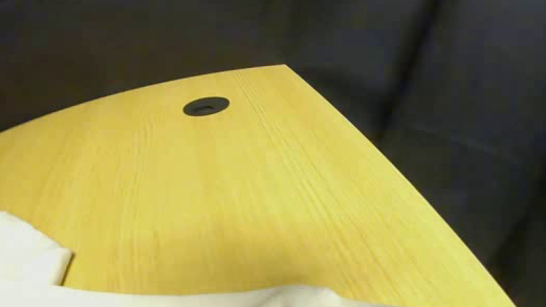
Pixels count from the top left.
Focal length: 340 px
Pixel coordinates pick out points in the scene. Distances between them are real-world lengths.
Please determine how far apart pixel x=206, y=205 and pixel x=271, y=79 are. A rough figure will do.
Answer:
11 in
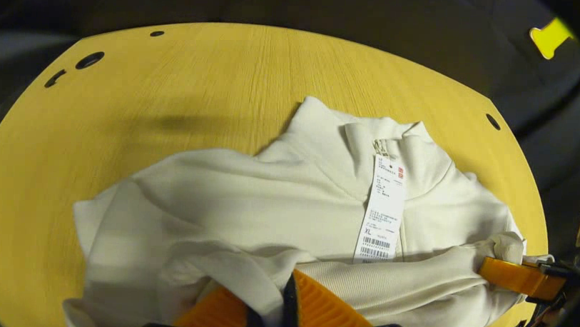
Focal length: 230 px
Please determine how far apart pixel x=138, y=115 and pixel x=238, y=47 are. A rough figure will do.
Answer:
7 in
